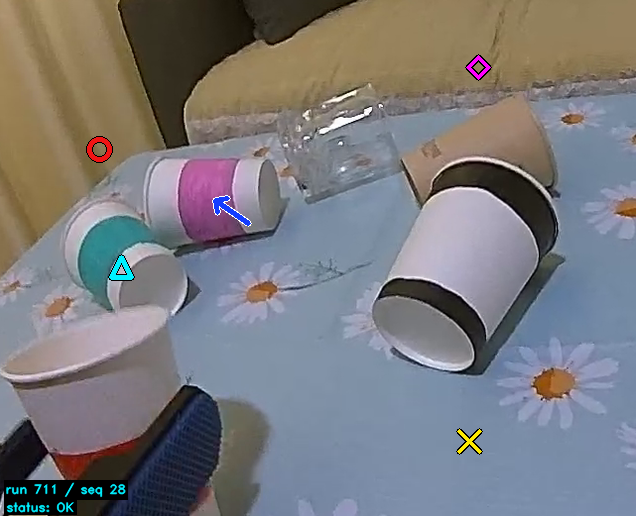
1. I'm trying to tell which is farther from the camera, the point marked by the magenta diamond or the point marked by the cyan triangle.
The point marked by the magenta diamond, by depth.
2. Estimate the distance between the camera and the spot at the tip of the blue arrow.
Its depth is about 0.443 m.
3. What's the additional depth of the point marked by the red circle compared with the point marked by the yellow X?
0.978 m farther.
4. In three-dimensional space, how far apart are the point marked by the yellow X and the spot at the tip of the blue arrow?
Straight line: 0.266 m.
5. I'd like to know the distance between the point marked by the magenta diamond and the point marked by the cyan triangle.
Close to 0.616 m.
